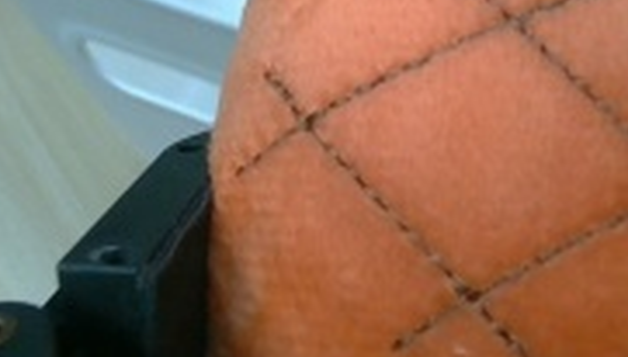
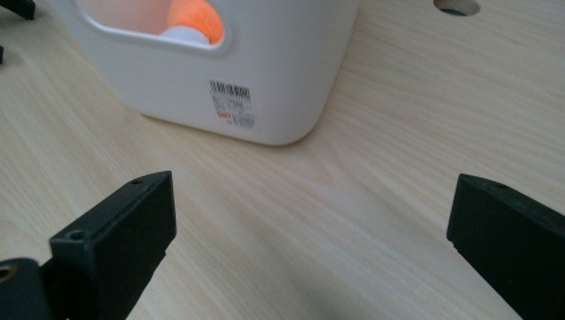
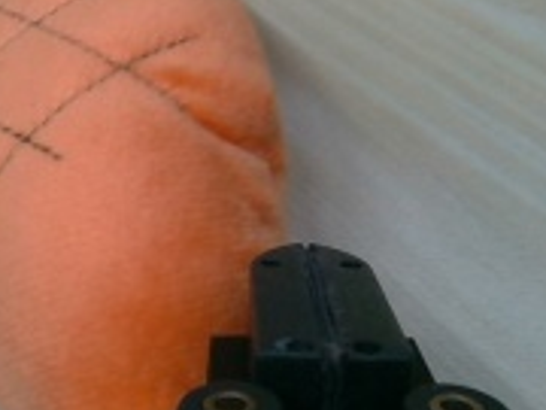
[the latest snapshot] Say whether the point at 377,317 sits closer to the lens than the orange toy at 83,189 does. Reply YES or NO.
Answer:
YES
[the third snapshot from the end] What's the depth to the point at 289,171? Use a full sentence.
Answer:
The scene depth at the point at 289,171 is 6.8 centimetres.
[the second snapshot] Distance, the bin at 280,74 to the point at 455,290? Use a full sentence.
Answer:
A straight line from the bin at 280,74 to the point at 455,290 would be 15.3 centimetres long.
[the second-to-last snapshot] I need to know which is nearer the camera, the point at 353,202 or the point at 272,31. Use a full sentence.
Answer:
Of the point at 353,202 and the point at 272,31, nearest the camera position is the point at 272,31.
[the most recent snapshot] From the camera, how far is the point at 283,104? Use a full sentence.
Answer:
The scene depth at the point at 283,104 is 17.0 centimetres.
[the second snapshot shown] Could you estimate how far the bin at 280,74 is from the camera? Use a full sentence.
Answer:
The bin at 280,74 has a depth from the camera of 15.5 centimetres.
